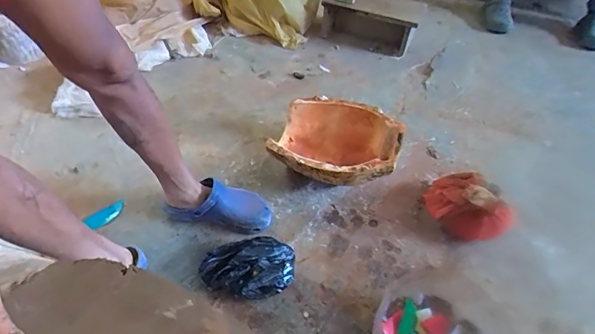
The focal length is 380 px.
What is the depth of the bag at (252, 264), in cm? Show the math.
Endpoints: (199, 275), (295, 253)
Physical size ≈ 21.9 cm
Apparent size = √((295 - 199)² + (275 - 253)²) = 98 px
Distance = focal length · physical size / apparent size = 380 · 21.9 / 98 = 84.9 cm
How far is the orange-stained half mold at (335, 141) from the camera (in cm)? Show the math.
Endpoints: (267, 139), (394, 169)
Physical size ≈ 36.5 cm
Apparent size = √((394 - 267)² + (169 - 139)²) = 130 px
Distance = focal length · physical size / apparent size = 380 · 36.5 / 130 = 106.7 cm
